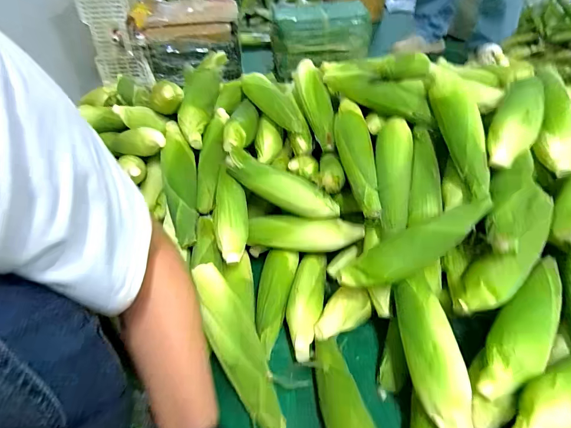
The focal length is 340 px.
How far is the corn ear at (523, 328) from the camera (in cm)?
48.8
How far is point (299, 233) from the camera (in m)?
0.617
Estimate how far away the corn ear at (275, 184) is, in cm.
62.8
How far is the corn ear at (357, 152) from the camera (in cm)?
59.0
